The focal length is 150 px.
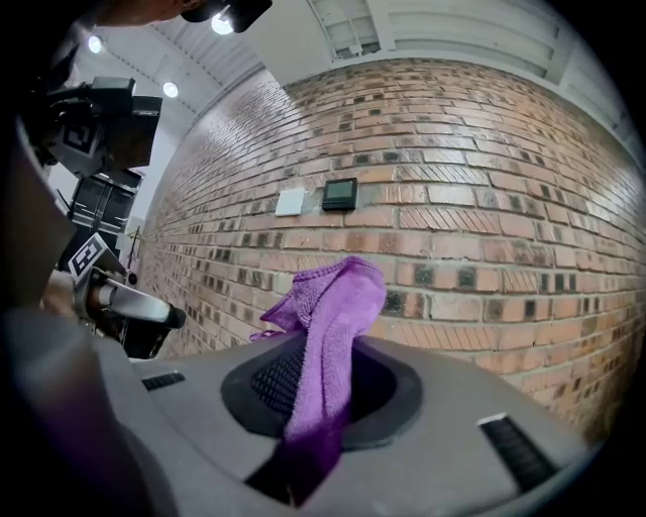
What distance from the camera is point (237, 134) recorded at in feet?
2.65

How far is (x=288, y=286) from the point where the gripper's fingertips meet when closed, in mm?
307

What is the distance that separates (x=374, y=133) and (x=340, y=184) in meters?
0.22

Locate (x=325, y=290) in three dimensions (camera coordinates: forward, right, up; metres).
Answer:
(0.100, 0.001, -0.023)

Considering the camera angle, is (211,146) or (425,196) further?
(211,146)

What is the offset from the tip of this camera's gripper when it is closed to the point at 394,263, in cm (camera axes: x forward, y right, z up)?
(20.0, 15.5, 3.8)

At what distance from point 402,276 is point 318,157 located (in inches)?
17.36

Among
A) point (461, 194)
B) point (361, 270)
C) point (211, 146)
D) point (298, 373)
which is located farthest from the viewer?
point (211, 146)

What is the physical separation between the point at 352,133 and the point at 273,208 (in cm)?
36.6

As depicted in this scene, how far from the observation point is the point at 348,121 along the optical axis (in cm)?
44.2

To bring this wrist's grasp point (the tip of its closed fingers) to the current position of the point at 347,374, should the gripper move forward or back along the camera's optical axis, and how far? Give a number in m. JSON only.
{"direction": "back", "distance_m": 0.030}

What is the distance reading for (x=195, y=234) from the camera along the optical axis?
0.72 m

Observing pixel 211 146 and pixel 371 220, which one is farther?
pixel 211 146

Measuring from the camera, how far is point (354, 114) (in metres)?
0.44

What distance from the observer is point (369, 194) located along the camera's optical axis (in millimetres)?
359

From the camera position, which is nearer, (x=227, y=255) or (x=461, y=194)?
(x=461, y=194)

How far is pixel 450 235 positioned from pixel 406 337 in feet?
0.76

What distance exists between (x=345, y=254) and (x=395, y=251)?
0.11m

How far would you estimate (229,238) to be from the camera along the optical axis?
555mm

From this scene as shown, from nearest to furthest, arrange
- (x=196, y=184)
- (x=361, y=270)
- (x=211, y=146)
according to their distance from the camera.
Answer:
1. (x=361, y=270)
2. (x=196, y=184)
3. (x=211, y=146)

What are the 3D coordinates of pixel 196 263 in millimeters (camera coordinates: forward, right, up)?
(651, -656, -37)

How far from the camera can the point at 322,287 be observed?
10.0cm

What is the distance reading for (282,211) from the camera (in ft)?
1.48

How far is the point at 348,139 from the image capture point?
423 millimetres

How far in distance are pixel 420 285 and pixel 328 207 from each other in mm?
281

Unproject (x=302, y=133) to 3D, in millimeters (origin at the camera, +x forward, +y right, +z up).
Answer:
(519, -88, 494)

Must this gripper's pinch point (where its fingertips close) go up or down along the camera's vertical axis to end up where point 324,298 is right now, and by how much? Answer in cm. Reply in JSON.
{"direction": "up", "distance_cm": 2.5}
